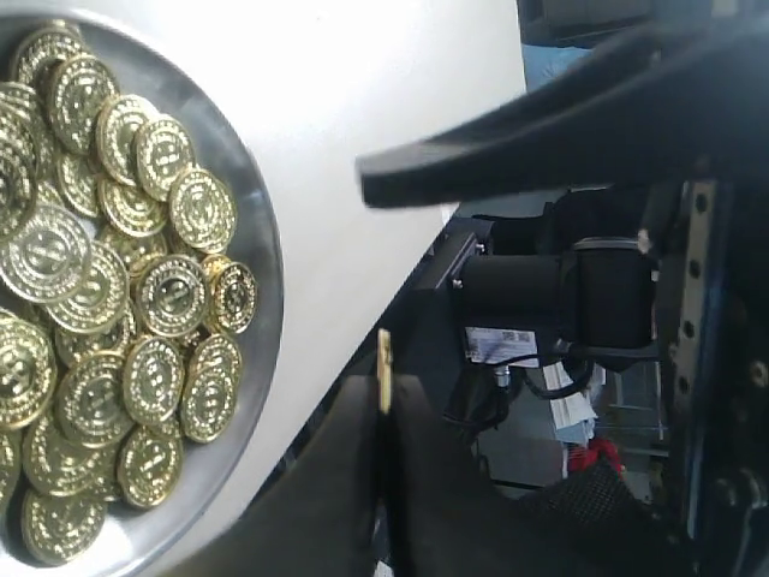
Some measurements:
Edge to edge, the coin seen at (161, 143) spans 25 millimetres.
